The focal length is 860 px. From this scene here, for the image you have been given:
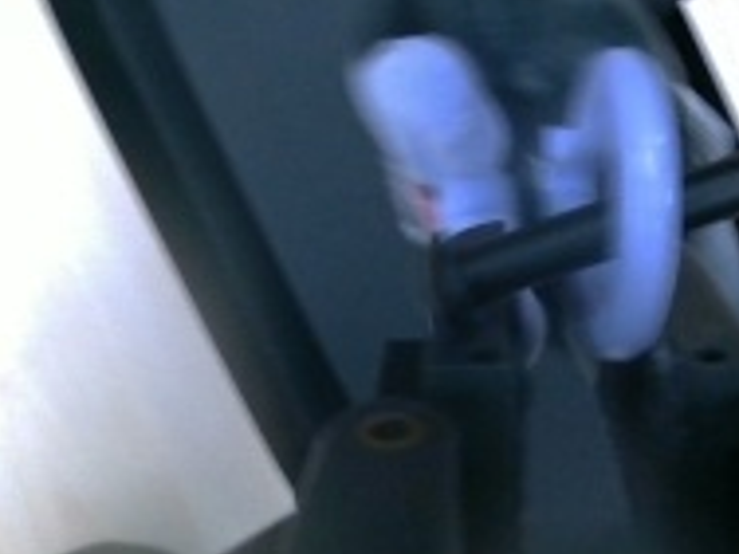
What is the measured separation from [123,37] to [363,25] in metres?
0.073

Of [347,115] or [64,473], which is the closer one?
[347,115]

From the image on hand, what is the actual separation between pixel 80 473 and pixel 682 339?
25.5 cm

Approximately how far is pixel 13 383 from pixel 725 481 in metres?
0.267

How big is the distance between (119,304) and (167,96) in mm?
68

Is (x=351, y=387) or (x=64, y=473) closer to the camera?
(x=351, y=387)

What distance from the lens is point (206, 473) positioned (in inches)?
11.32

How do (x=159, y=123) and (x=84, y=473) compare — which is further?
(x=84, y=473)

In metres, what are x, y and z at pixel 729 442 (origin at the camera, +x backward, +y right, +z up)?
(-0.073, 0.032, -0.015)

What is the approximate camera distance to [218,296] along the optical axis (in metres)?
0.276

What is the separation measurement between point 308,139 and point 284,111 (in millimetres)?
11

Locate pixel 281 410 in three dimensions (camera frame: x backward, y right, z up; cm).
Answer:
(-27.8, -2.7, -4.2)

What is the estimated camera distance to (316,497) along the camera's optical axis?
0.213ft

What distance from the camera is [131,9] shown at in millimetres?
265

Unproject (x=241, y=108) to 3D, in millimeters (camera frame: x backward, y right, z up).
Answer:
(-264, -38, 51)

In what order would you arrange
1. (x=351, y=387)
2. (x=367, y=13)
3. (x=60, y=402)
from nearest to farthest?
(x=367, y=13) < (x=351, y=387) < (x=60, y=402)

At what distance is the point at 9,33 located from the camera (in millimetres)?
276

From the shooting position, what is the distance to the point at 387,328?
0.267 meters

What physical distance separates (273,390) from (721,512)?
0.213 metres

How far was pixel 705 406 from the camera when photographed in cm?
7.3

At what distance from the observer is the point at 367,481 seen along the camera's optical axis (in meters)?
0.066

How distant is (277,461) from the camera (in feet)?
0.921

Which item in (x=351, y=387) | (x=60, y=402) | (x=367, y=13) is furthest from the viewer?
(x=60, y=402)
